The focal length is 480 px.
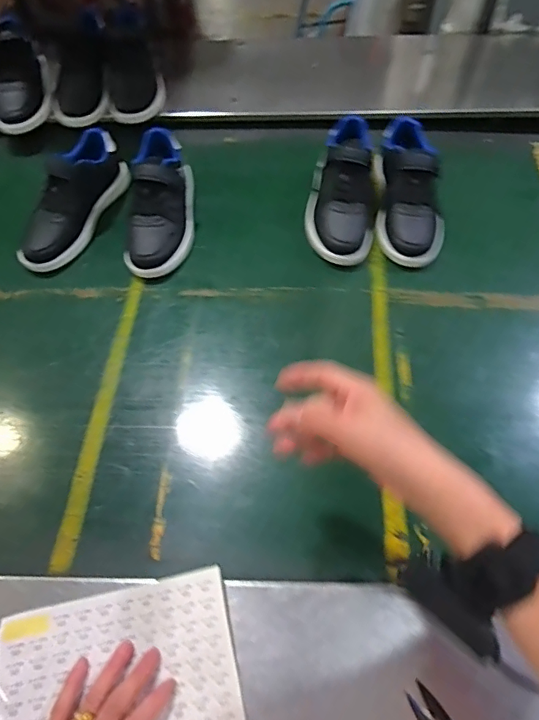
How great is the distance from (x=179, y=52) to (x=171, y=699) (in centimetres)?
114.4

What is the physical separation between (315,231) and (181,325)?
0.243 m

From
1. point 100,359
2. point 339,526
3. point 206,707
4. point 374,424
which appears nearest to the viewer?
point 374,424

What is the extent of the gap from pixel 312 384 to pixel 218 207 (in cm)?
45.6

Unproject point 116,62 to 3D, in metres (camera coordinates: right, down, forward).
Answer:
(-0.280, -0.542, 0.871)

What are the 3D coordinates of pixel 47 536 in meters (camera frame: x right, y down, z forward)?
(-0.236, 0.187, 0.508)

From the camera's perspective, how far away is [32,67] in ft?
2.770

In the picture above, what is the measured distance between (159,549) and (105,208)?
526 millimetres

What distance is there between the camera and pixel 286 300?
0.648 m

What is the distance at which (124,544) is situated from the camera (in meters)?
0.498

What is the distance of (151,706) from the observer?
0.387 meters

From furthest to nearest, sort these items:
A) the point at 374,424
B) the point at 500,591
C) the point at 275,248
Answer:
the point at 275,248, the point at 374,424, the point at 500,591

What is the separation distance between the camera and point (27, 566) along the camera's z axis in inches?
19.22

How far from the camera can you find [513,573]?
0.918ft

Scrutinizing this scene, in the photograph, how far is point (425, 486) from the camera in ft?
1.012

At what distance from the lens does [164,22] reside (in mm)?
968

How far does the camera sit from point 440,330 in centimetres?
63.9

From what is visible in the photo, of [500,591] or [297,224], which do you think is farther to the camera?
[297,224]

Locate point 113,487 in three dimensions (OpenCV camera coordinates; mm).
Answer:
(-174, 142, 531)

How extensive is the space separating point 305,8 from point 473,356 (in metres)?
1.904

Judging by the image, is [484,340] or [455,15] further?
[455,15]

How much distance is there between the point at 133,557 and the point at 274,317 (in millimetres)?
330

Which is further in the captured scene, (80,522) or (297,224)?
(297,224)
